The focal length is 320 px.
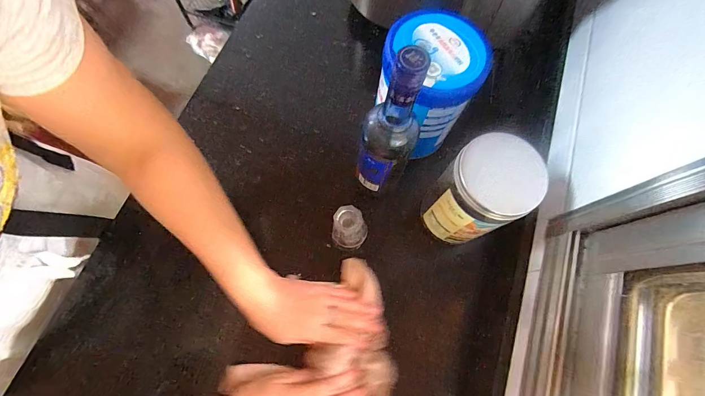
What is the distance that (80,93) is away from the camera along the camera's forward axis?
0.27 m

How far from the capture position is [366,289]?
446mm

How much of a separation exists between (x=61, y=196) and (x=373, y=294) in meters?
0.47

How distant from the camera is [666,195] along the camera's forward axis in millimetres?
267

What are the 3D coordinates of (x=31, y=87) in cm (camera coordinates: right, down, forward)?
(-22.4, -7.7, 22.1)

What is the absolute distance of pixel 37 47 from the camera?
20.2 cm

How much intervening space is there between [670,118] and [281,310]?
0.57m

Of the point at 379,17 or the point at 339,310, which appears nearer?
the point at 339,310

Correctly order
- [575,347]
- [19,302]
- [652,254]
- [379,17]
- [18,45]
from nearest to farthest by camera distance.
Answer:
1. [18,45]
2. [652,254]
3. [575,347]
4. [19,302]
5. [379,17]

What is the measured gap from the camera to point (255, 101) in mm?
555

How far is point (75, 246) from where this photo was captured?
44.6cm

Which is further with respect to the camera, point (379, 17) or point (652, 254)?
point (379, 17)

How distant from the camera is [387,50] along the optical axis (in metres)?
0.39

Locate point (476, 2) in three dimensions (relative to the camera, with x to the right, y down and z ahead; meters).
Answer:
(0.196, -0.309, 0.500)

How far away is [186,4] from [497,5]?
149.8 cm

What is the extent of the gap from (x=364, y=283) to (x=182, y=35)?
1662mm

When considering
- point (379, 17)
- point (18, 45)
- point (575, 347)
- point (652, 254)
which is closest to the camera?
point (18, 45)

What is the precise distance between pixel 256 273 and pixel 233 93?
33.5cm

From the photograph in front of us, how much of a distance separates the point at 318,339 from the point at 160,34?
179.6cm

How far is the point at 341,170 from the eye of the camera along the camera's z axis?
0.57 m

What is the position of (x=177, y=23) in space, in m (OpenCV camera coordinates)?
(-0.849, -0.847, 1.534)

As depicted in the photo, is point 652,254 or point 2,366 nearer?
point 652,254

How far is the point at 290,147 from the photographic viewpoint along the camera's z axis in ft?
1.81
